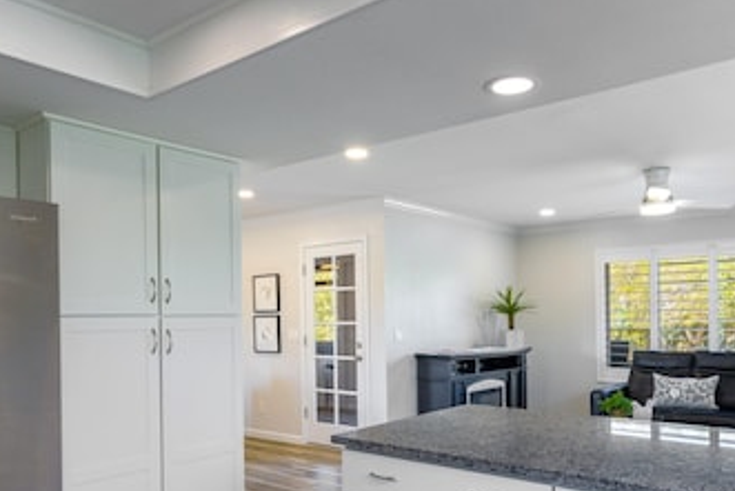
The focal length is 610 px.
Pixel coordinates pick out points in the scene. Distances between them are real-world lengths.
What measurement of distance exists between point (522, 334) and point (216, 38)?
5.73 m

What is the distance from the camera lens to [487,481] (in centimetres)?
167

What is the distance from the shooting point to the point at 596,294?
271 inches

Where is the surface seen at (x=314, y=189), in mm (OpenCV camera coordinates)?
(-452, -450, 5425)

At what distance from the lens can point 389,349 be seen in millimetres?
5788

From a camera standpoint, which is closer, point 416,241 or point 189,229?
point 189,229

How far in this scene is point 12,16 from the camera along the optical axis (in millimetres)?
2035

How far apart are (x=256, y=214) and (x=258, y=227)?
25cm

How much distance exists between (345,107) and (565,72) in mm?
828

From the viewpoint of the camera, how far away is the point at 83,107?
2483mm

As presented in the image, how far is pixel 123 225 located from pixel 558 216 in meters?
5.10

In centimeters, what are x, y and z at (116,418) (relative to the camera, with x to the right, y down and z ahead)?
(-106, 75, 256)

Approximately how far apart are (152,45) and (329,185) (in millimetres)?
2931

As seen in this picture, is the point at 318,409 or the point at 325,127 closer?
the point at 325,127

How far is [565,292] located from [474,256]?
3.94 feet

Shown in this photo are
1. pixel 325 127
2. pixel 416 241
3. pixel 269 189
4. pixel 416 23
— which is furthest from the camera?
pixel 416 241

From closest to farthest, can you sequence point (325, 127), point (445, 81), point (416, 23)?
1. point (416, 23)
2. point (445, 81)
3. point (325, 127)

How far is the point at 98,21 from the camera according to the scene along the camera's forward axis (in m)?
2.19

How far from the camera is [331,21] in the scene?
178 centimetres

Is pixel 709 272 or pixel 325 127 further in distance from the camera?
pixel 709 272

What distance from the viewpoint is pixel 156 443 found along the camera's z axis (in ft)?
8.82

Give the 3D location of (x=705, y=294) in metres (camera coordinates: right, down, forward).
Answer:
(3.49, 0.52, 6.20)

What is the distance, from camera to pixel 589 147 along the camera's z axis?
157 inches
